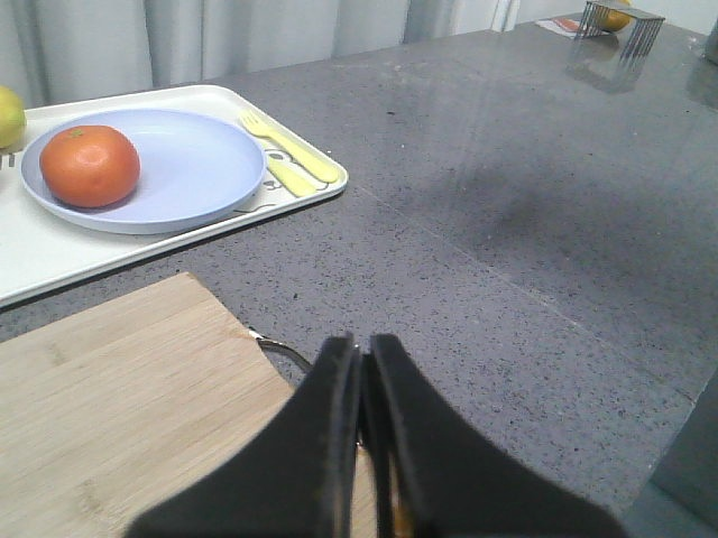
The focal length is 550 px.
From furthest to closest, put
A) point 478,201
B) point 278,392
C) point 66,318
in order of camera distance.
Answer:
point 478,201 → point 66,318 → point 278,392

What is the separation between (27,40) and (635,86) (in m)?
0.91

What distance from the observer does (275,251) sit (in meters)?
0.45

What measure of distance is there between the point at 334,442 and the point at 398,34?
0.97m

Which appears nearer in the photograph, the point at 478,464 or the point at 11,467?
the point at 478,464

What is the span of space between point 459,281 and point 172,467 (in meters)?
0.26

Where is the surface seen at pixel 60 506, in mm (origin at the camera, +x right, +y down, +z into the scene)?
(-137, 119, 252)

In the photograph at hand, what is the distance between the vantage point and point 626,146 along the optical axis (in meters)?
0.74

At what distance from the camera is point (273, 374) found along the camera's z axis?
32.7 centimetres

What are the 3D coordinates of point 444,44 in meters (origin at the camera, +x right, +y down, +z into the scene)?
(0.155, -0.367, 1.014)

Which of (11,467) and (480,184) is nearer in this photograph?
(11,467)

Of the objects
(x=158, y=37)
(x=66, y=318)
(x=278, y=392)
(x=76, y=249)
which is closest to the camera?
(x=278, y=392)

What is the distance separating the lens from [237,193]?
50.3cm

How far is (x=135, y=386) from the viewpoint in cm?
30.9

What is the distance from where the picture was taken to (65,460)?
269 millimetres

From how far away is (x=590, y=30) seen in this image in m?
1.22

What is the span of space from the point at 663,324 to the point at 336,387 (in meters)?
0.43

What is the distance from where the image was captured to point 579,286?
1.538 feet

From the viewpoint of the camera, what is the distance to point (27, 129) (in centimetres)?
54.7

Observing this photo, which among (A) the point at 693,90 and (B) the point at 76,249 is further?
(A) the point at 693,90

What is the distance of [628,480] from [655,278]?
230 millimetres

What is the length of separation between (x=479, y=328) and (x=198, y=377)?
20.3 cm

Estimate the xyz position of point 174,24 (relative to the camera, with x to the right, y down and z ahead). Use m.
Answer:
(-0.223, -0.264, 0.665)
